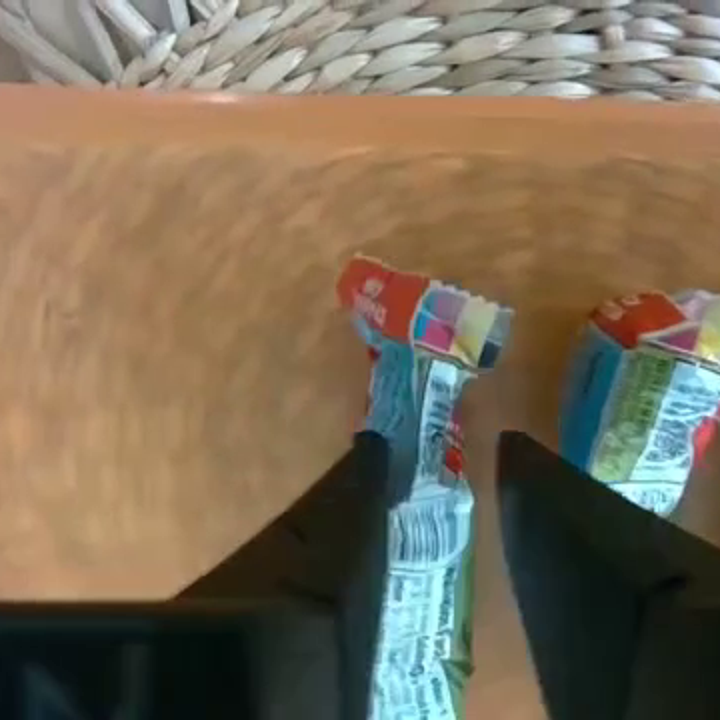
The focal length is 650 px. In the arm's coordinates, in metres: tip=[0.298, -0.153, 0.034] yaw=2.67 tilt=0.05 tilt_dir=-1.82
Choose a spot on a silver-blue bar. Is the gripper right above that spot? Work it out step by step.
Silver-blue bar: pixel (423, 429)
Spot straight below the gripper: (457, 464)
Gap right in the image ~ -0.006 m
Gap up in the image ~ 0.007 m
Image right, in the arm's axes = (cos(yaw), sin(yaw)) = (cos(2.67), sin(2.67)) = (-0.891, 0.454)
Image up, in the arm's axes = (-sin(yaw), cos(yaw)) = (-0.454, -0.891)
Move = gap right * image right + gap up * image up = -0.006 * (-0.891, 0.454) + 0.007 * (-0.454, -0.891) = (0.002, -0.009) m
Target = tip + move = (0.298, -0.153) + (0.002, -0.009) = (0.300, -0.162) m
Length of the move = sqrt(0.002**2 + (-0.009)**2) = 0.009 m
Lined up (within 0.02 m)? 0.009 < 0.02, so yes
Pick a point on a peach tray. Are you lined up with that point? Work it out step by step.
Peach tray: pixel (61, 361)
Spot straight below the gripper: (457, 464)
Gap right in the image ~ -0.083 m
Gap up in the image ~ 0.007 m
Image right, in the arm's axes = (cos(yaw), sin(yaw)) = (cos(2.67), sin(2.67)) = (-0.891, 0.454)
Image up, in the arm's axes = (-sin(yaw), cos(yaw)) = (-0.454, -0.891)
Move = gap right * image right + gap up * image up = -0.083 * (-0.891, 0.454) + 0.007 * (-0.454, -0.891) = (0.071, -0.044) m
Target = tip + move = (0.298, -0.153) + (0.071, -0.044) = (0.369, -0.197) m
Length of the move = sqrt(0.071**2 + (-0.044)**2) = 0.084 m
Lined up (within 0.02 m)? 0.084 >= 0.02, so no
